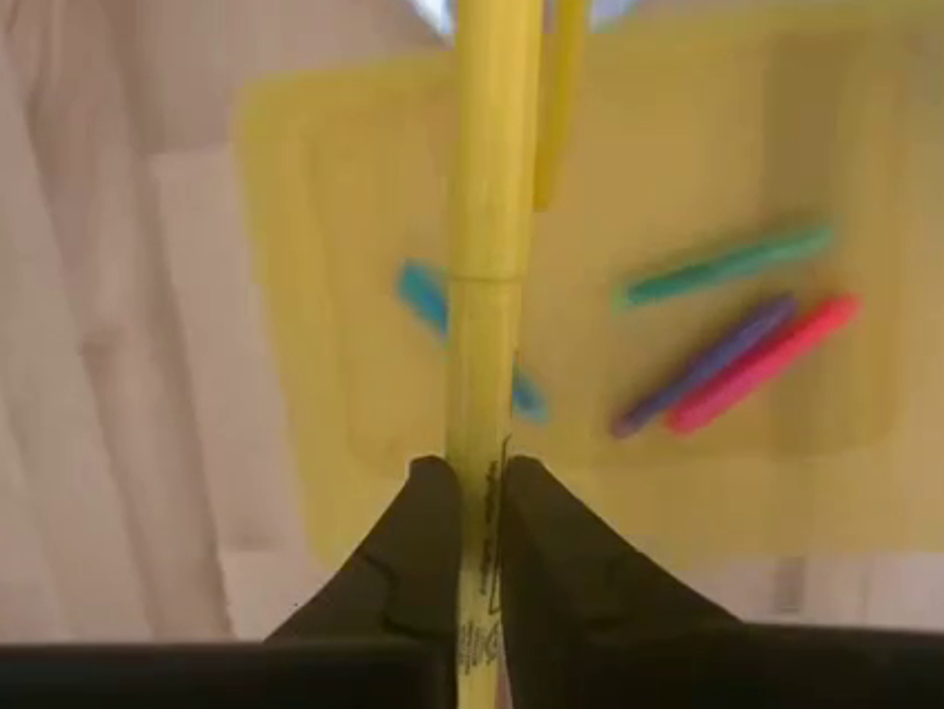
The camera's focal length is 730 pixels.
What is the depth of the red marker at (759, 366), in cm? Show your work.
Real size ≈ 8.8 cm
Opposite edges: (671, 428), (856, 299)
Size in pixels = √((856 − 671)² + (428 − 299)²) = 226 px
Distance = focal length × real size ÷ size in pixels = 730 × 8.8 ÷ 226 = 28.4 cm
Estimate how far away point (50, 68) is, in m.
0.298
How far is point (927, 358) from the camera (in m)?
0.296
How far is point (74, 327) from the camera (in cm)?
33.3
